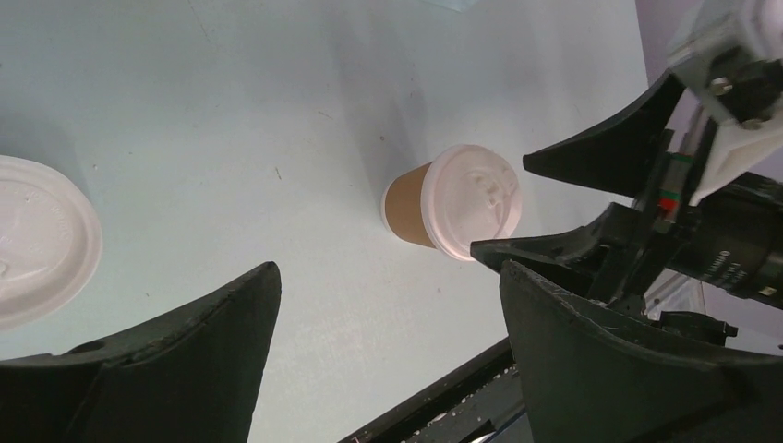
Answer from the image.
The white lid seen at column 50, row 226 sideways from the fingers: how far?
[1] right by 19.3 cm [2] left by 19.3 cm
[2] left by 19.3 cm
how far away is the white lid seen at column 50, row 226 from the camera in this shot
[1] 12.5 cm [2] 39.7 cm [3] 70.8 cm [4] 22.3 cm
[4] 22.3 cm
